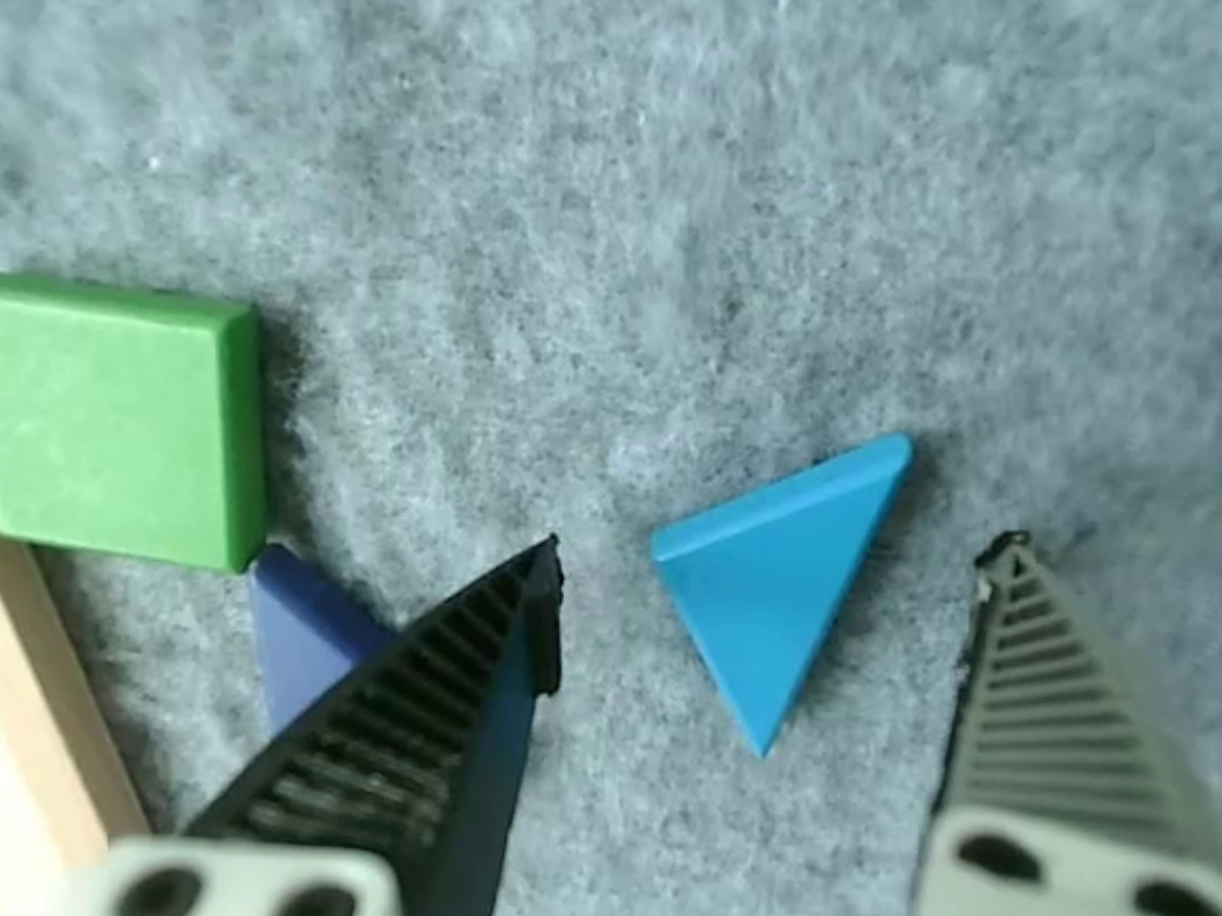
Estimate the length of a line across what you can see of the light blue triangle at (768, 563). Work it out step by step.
True size: about 2.1 cm
Edge pixels: (685, 522), (842, 600)
Size in the image = sqrt((842 - 685)^2 + (600 - 522)^2) = 175 px
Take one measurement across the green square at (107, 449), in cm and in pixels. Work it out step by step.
True size: about 3.4 cm
Edge pixels: (94, 547), (129, 292)
Size in the image = sqrt((129 - 94)^2 + (547 - 292)^2) = 257 px
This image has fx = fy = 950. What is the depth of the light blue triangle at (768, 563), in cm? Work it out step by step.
Depth = focal length * true size / size in the image = 950 * 2.1 / 175 = 11.4 cm
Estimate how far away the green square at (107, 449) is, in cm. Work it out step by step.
Depth = focal length * true size / size in the image = 950 * 3.4 / 257 = 12.6 cm
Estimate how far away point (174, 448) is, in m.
0.117
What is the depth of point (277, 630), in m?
0.126
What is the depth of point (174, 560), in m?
0.123
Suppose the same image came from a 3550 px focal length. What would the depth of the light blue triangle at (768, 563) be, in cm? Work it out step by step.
Depth = focal length * true size / size in the image = 3550 * 2.1 / 175 = 42.6 cm
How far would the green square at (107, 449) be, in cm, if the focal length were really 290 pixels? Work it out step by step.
Depth = focal length * true size / size in the image = 290 * 3.4 / 257 = 3.8 cm
